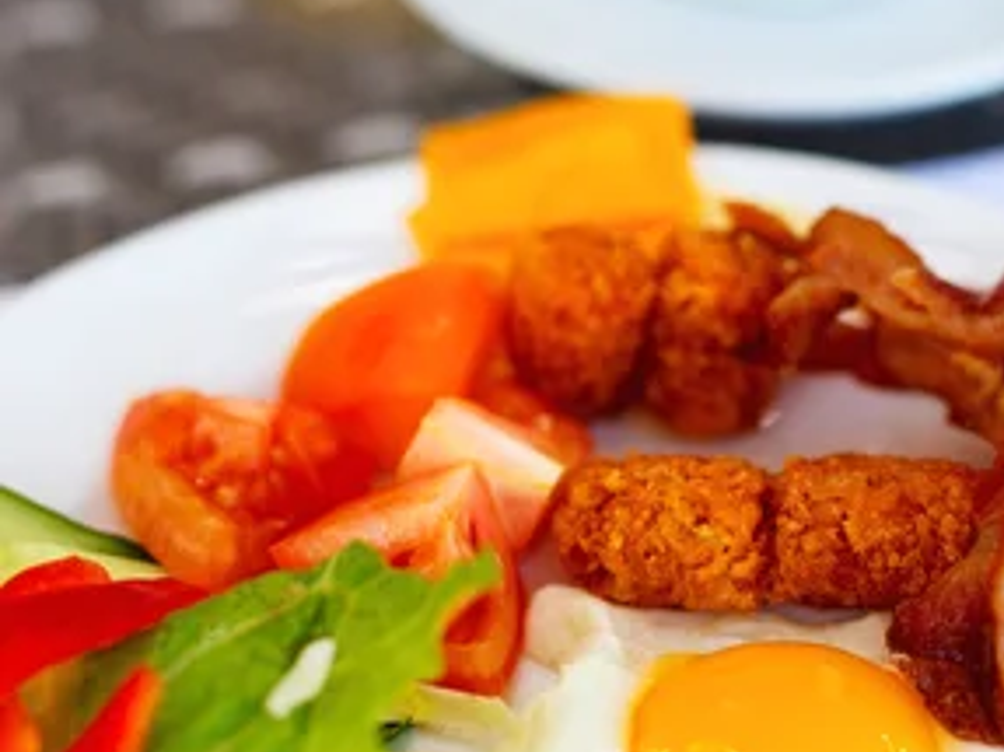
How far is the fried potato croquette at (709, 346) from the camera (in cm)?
48.6
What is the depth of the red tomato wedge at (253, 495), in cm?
46.7
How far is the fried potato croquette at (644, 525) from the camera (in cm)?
45.6
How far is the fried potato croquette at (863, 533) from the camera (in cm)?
45.4
